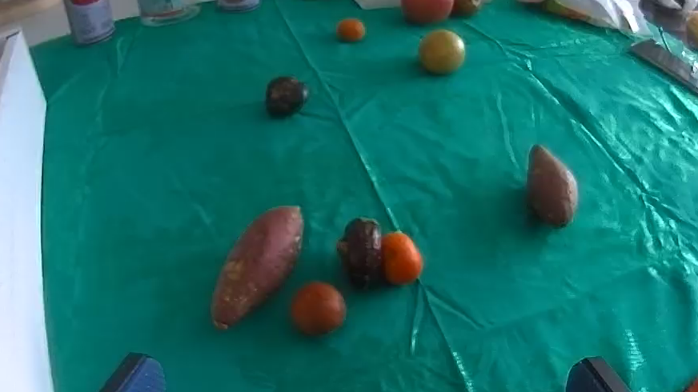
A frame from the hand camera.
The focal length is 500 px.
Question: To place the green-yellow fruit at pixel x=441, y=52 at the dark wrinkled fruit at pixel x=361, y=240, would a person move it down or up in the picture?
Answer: Down.

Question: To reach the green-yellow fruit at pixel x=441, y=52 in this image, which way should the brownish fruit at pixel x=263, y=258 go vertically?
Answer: Up.

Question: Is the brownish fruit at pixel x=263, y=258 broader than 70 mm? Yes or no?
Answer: No.

